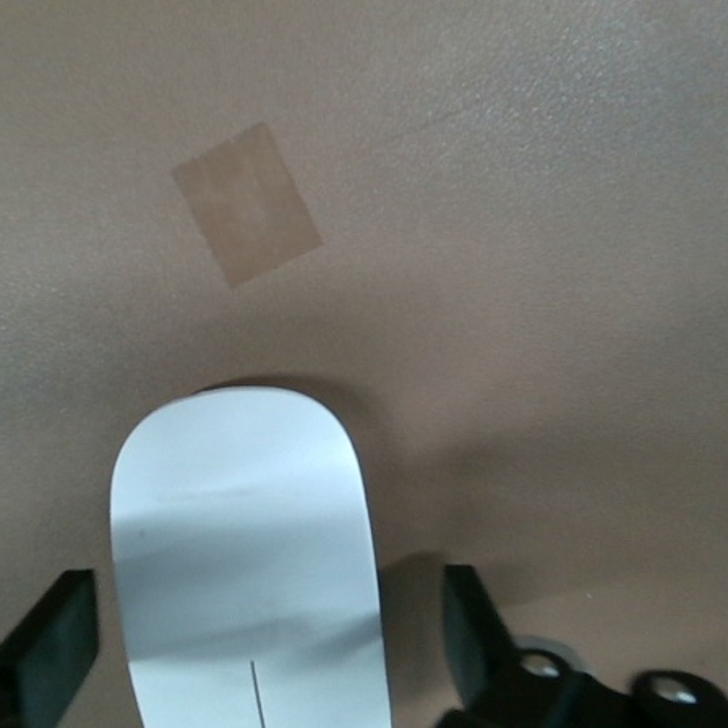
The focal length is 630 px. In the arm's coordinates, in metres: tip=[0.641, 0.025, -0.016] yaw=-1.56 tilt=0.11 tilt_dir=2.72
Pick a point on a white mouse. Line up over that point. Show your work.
White mouse: pixel (244, 552)
Going straight down, the gripper lands at: (272, 583)
Gap right in the picture ≈ -0.004 m
Gap up in the picture ≈ 0.021 m
Picture right, in the arm's axes = (cos(yaw), sin(yaw)) = (cos(-1.56), sin(-1.56)) = (0.011, -1.000)
Picture up, in the arm's axes = (-sin(yaw), cos(yaw)) = (1.000, 0.011)
Move = gap right × picture right + gap up × picture up = -0.004 × (0.011, -1.000) + 0.021 × (1.000, 0.011) = (0.021, 0.004) m
Goal = tip + move = (0.641, 0.025) + (0.021, 0.004) = (0.662, 0.029) m
Length of the move = √(0.021² + 0.004²) = 0.021 m
Lined up to begin with (within 0.02 m)? 0.021 ≥ 0.02, so no
